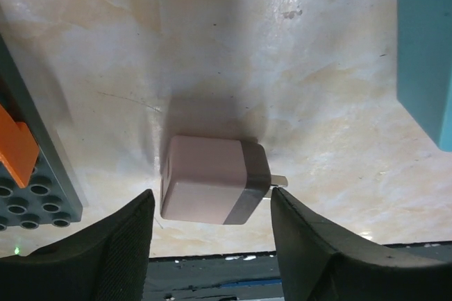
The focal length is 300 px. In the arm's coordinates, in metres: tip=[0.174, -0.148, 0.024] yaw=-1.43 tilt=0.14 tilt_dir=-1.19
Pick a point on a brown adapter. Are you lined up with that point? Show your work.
Brown adapter: at (216, 184)
Spot straight below the gripper: (214, 194)
Gap right in the image ~ -0.001 m
Gap up in the image ~ 0.022 m
Image right, in the arm's axes = (cos(yaw), sin(yaw)) = (cos(-1.43), sin(-1.43)) = (0.140, -0.990)
Image up, in the arm's axes = (-sin(yaw), cos(yaw)) = (0.990, 0.140)
Move = gap right * image right + gap up * image up = -0.001 * (0.140, -0.990) + 0.022 * (0.990, 0.140) = (0.022, 0.004) m
Goal = tip + move = (0.174, -0.148) + (0.022, 0.004) = (0.196, -0.144) m
Distance to move = sqrt(0.022**2 + 0.004**2) = 0.022 m
Lined up (within 0.02 m)? 0.022 >= 0.02, so no
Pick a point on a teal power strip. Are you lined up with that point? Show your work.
Teal power strip: at (449, 19)
Spot straight below the gripper: (214, 194)
Gap right in the image ~ 0.060 m
Gap up in the image ~ 0.089 m
Image right, in the arm's axes = (cos(yaw), sin(yaw)) = (cos(-1.43), sin(-1.43)) = (0.140, -0.990)
Image up, in the arm's axes = (-sin(yaw), cos(yaw)) = (0.990, 0.140)
Move = gap right * image right + gap up * image up = 0.060 * (0.140, -0.990) + 0.089 * (0.990, 0.140) = (0.097, -0.047) m
Goal = tip + move = (0.174, -0.148) + (0.097, -0.047) = (0.271, -0.195) m
Distance to move = sqrt(0.097**2 + (-0.047)**2) = 0.108 m
Lined up (within 0.02 m)? 0.108 >= 0.02, so no
